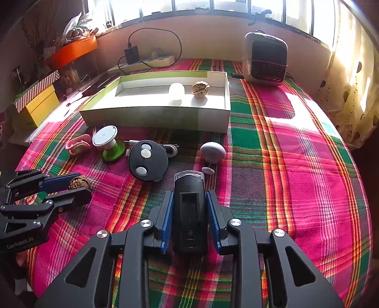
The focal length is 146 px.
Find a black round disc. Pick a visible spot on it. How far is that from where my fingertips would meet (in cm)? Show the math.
Where the fingertips would meet: pixel (189, 199), depth ≈ 12.9 cm
Black round disc: pixel (147, 161), depth ≈ 13.8 cm
Forward = object depth − fingertip depth = 13.8 − 12.9 = 0.9 cm
Right of the fingertips ≈ -4.0 cm
Down from the fingertips ≈ -3.5 cm
Straight-line distance = √(forward² + right² + down²) = √(0.9² + (-4.0)² + (-3.5)²) = 5.4 cm
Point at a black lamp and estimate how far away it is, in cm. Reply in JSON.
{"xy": [189, 210], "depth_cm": 10.5}
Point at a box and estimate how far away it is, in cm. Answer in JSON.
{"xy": [154, 116], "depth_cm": 18.1}
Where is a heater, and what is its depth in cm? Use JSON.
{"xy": [265, 59], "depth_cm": 23.7}
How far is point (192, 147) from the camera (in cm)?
17.0
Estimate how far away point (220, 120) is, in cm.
16.8
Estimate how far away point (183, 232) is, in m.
0.097
